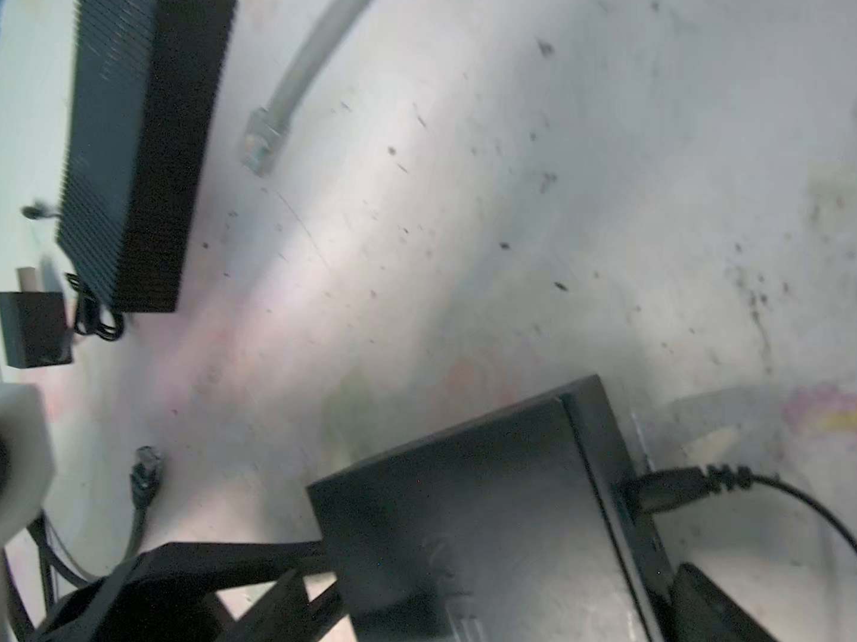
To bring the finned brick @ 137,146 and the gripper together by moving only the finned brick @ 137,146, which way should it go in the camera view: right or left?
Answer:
right
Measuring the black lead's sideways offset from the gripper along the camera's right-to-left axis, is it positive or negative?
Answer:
negative
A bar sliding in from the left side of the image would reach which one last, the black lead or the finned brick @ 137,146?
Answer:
the black lead
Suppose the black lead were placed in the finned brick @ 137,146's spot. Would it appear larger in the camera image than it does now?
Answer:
no
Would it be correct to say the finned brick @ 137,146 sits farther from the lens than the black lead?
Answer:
yes
